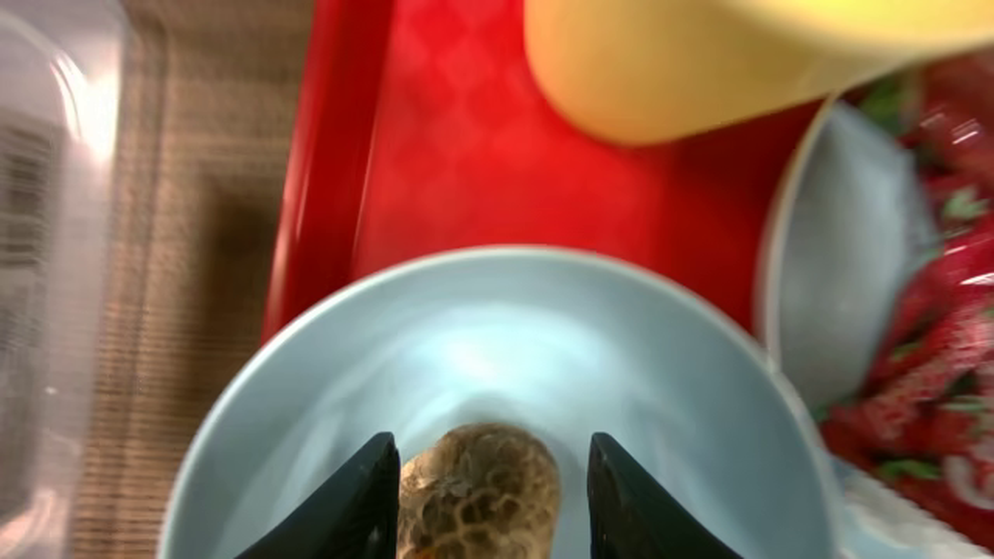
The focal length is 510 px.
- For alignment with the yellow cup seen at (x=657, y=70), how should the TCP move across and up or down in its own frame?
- Right: 0.026 m, up: 0.067 m
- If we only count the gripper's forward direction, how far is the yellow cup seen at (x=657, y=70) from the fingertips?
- Roughly 0.014 m
